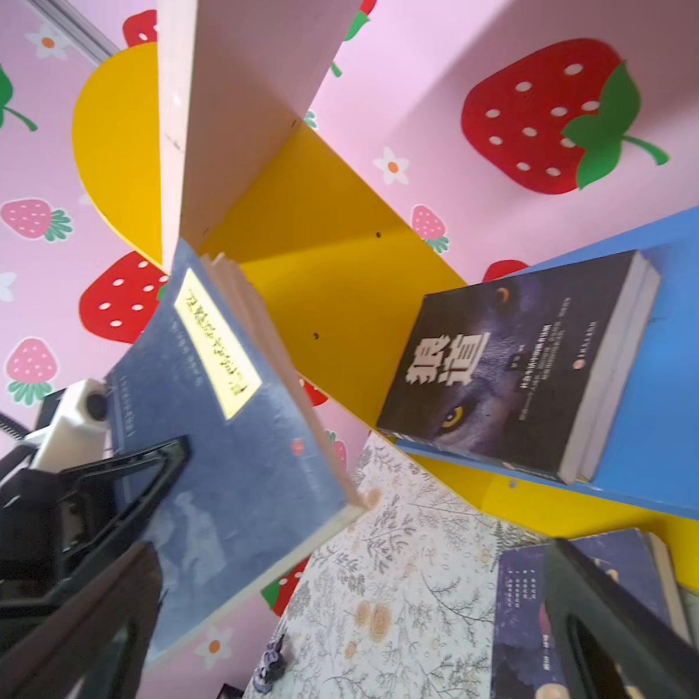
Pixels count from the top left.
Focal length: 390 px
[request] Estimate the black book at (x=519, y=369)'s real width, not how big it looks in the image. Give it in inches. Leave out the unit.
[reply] 6
